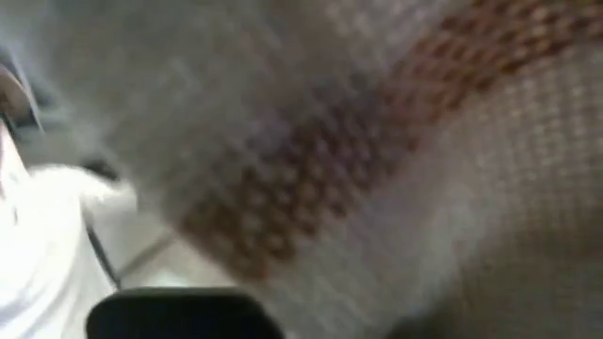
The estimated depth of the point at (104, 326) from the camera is 0.04 m.
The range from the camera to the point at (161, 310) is 0.03 m.
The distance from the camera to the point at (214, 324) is 0.04 m.
